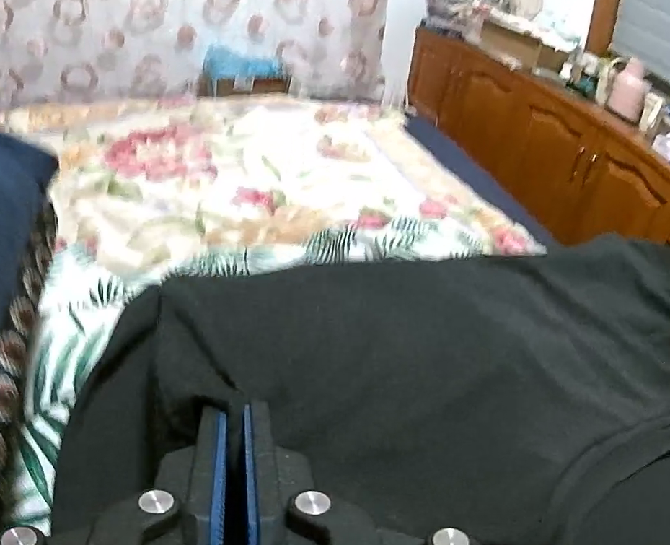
farther from camera (the point at column 441, row 53 vs the point at column 133, row 138):
The point at column 441, row 53.
camera-to-bed at column 247, row 182 distance:
84 cm.
viewer distance to the point at column 410, row 146:
114 cm.
the point at column 190, row 345 distance from lens:
16 cm.
